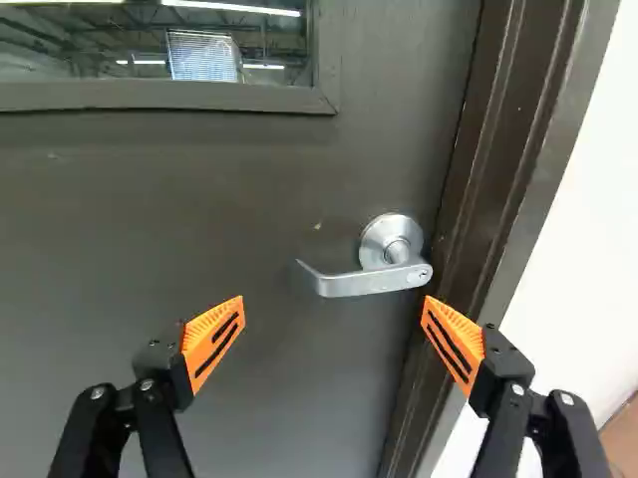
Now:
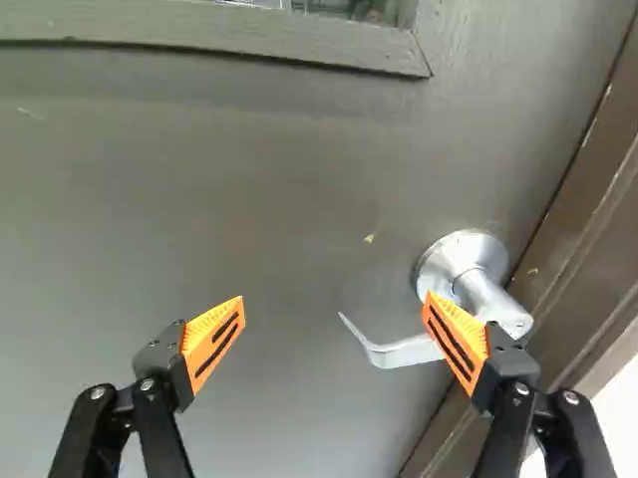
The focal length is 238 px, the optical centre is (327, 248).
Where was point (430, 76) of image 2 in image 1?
[336, 113]
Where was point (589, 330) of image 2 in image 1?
[477, 275]
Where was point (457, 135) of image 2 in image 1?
[365, 149]
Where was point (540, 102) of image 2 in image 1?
[418, 121]
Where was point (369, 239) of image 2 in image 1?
[317, 227]
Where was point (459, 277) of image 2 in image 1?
[387, 247]
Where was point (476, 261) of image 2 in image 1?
[397, 235]
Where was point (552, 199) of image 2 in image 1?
[444, 187]
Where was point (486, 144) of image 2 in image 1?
[387, 153]
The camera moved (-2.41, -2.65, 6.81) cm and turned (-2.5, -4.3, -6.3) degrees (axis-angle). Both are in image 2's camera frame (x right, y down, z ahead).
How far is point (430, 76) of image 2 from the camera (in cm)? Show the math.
In image 1: (336, 113)
Lens distortion: small
Without the rotation = (336, 113) rotated by (2.5, 4.3, 6.3) degrees = (370, 101)
Parallax in x = 370 − 430 = -60 px
Pixels from centre = 370 − 327 = 43 px
Depth = (focal length × move right − pixels from centre × move ahead) / parallax = (238 × (-2.41) − 43 × 6.81) / (-60) = (-573.58 − 292.83) / (-60) = -866.41 / (-60) = 14.4 cm
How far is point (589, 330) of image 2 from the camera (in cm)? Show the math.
In image 1: (477, 275)
Lens distortion: too large to triangulate
Depth ≈ 17.6 cm
